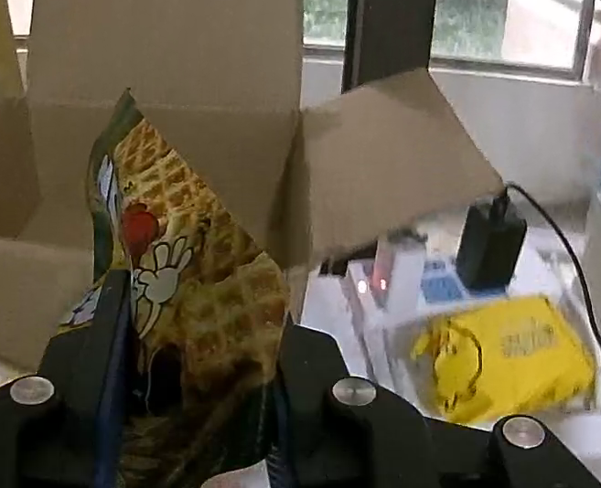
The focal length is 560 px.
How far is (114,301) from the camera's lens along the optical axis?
0.099 meters

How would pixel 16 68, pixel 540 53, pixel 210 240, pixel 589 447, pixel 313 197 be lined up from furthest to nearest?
pixel 540 53 > pixel 16 68 > pixel 313 197 > pixel 589 447 > pixel 210 240

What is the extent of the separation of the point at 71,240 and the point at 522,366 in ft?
1.316

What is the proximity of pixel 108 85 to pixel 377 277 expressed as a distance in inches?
11.46

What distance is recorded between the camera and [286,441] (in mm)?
80

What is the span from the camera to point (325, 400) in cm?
8.5

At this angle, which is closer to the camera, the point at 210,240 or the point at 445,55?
the point at 210,240

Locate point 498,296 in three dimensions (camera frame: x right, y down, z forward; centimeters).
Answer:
(16.3, 4.8, 44.5)

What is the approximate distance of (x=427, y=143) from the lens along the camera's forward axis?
1.165 ft

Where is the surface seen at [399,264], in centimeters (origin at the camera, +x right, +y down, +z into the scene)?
(7.1, 1.6, 40.4)

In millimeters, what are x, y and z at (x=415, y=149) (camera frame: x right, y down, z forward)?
(75, -58, 354)

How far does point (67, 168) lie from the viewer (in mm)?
510

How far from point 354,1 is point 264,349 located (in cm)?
46.2

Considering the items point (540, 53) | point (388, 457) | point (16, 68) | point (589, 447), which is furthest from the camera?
point (540, 53)

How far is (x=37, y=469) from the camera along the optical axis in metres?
0.067

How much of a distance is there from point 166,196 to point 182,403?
0.039 metres

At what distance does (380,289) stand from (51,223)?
1.053 ft

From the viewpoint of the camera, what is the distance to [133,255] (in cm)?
10.2

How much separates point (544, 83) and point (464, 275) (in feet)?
5.596

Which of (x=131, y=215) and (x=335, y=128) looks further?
(x=335, y=128)

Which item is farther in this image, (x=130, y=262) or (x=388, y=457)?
(x=130, y=262)

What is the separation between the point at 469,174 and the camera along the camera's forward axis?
311mm

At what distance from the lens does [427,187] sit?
315 millimetres
